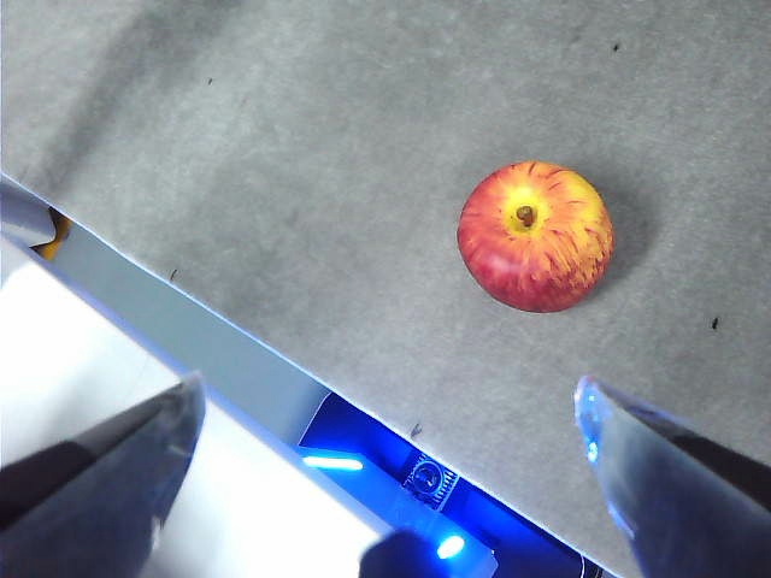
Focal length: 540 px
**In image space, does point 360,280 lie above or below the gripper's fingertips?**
Above

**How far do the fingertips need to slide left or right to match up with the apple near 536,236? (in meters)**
Right by 0.064 m

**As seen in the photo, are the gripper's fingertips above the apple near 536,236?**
No

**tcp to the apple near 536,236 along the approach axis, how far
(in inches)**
4.8 in

